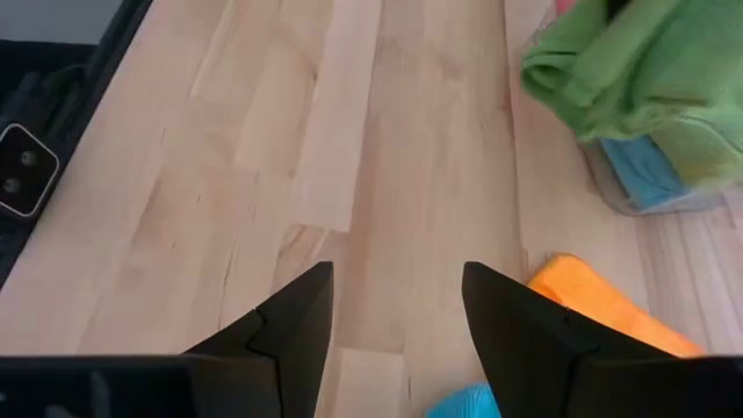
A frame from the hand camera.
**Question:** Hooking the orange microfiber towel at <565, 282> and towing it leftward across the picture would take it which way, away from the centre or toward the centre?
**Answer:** toward the centre

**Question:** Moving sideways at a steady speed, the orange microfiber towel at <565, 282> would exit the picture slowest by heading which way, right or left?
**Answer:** left

